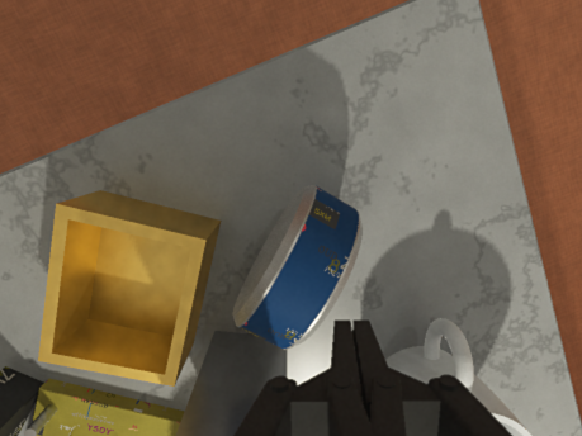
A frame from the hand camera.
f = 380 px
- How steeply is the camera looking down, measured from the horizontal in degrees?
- 78°
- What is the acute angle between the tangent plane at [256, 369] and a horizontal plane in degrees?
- 90°
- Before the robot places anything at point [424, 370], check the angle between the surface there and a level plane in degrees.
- 83°
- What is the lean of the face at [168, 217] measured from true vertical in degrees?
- 0°
